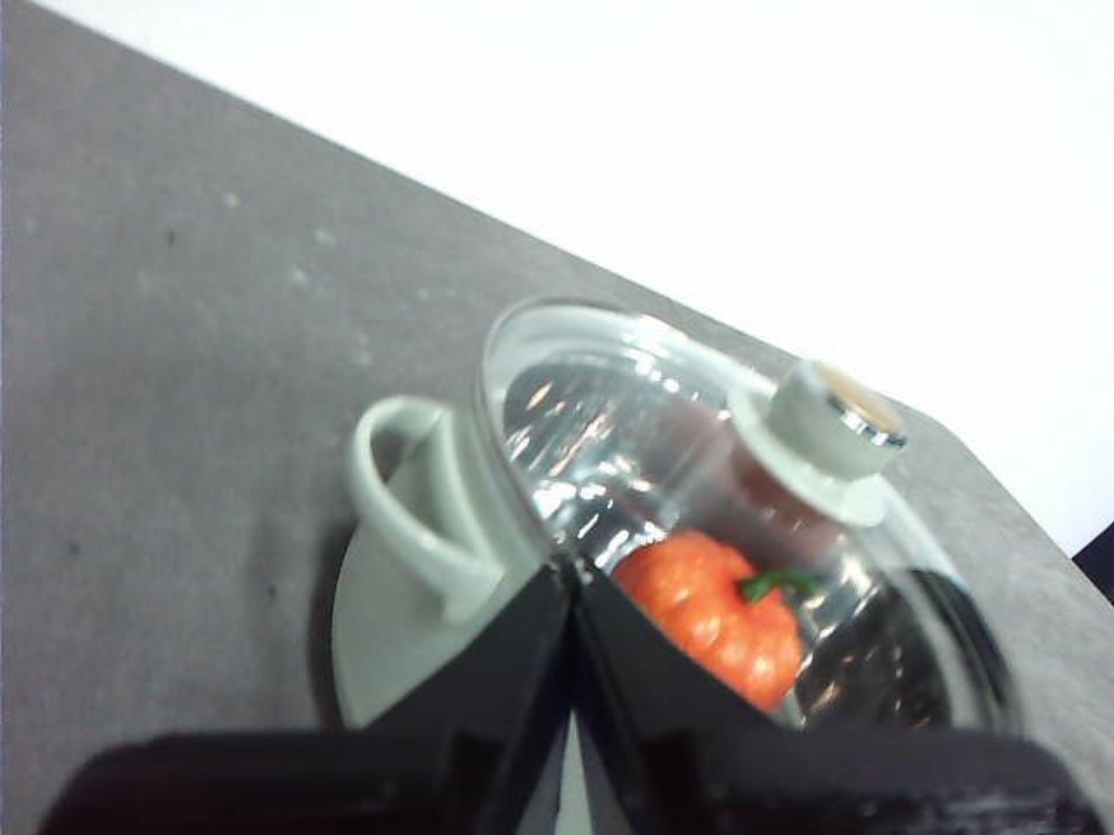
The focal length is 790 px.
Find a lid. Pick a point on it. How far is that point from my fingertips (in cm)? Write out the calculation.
Where the fingertips would meet: pixel (569, 578), depth ≈ 13.3 cm
Lid: pixel (778, 453), depth ≈ 26.9 cm
Forward = object depth − fingertip depth = 26.9 − 13.3 = 13.6 cm
Right of the fingertips ≈ 7.1 cm
Down from the fingertips ≈ -1.5 cm
Distance = √(forward² + right² + down²) = √(13.6² + 7.1² + (-1.5)²) = 15.4 cm
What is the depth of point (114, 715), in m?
0.26
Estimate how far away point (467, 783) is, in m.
0.06
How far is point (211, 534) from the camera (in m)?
0.33
